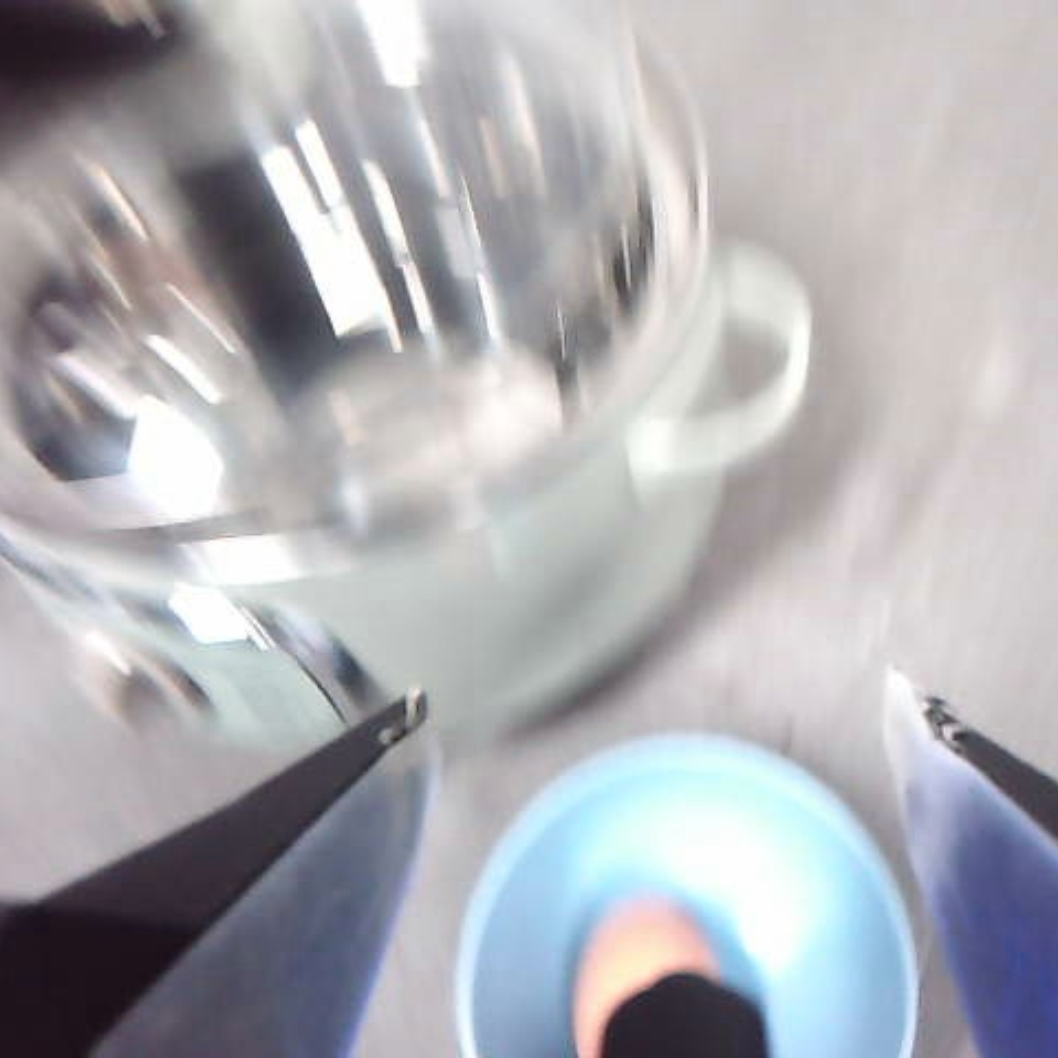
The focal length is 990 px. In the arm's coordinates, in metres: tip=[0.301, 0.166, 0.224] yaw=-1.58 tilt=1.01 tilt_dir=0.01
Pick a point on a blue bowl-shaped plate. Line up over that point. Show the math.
Blue bowl-shaped plate: pixel (717, 825)
Where the gripper would land: (677, 1005)
Error right in the picture ~ 0.013 m
Error up in the picture ~ 0.050 m
Picture right, in the arm's axes = (cos(yaw), sin(yaw)) = (cos(-1.58), sin(-1.58)) = (-0.009, -1.000)
Picture up, in the arm's axes = (-sin(yaw), cos(yaw)) = (1.000, -0.009)
Move = error right * picture right + error up * picture up = 0.013 * (-0.009, -1.000) + 0.050 * (1.000, -0.009) = (0.050, -0.013) m
Goal = tip + move = (0.301, 0.166) + (0.050, -0.013) = (0.351, 0.153) m
Distance to move = sqrt(0.050**2 + (-0.013)**2) = 0.052 m
Already lined up (within 0.02 m)? 0.052 >= 0.02, so no
